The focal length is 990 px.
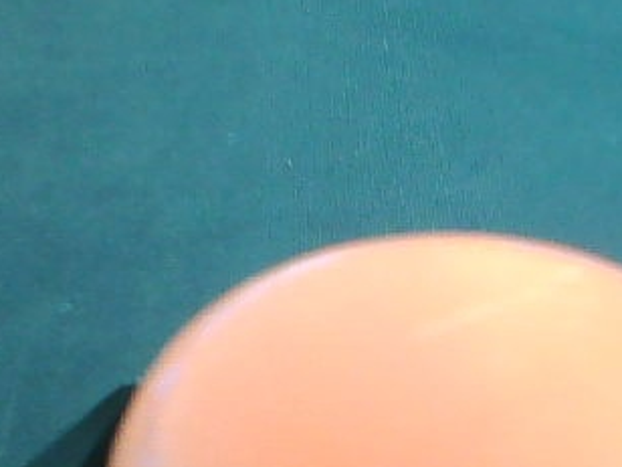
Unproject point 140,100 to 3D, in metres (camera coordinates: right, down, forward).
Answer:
(-0.095, -0.075, 0.574)

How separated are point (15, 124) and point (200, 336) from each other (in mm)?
500

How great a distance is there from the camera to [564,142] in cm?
53.6

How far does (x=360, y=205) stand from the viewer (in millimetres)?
516

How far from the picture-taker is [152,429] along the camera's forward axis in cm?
8.6

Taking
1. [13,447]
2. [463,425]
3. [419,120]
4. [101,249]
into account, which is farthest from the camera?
[419,120]

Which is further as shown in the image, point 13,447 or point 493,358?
point 13,447

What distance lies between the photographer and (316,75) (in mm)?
578

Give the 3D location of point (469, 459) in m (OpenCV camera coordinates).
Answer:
(0.013, 0.018, 0.082)

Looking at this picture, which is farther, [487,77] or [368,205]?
[487,77]

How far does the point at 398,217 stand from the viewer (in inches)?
20.08

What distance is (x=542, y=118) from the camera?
54.8cm

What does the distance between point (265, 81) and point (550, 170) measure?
0.17 meters

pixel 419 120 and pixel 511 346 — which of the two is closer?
pixel 511 346

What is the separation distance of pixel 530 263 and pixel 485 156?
440mm

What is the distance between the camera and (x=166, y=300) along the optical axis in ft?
1.60

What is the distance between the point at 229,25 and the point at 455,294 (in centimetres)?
53.4

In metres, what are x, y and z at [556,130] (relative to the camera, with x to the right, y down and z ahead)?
(0.136, -0.056, 0.541)

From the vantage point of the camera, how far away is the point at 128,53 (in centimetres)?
59.9

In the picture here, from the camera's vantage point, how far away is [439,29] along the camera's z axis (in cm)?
59.7

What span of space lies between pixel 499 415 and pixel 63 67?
1.783ft

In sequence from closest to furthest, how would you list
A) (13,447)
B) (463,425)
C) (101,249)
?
(463,425) < (13,447) < (101,249)
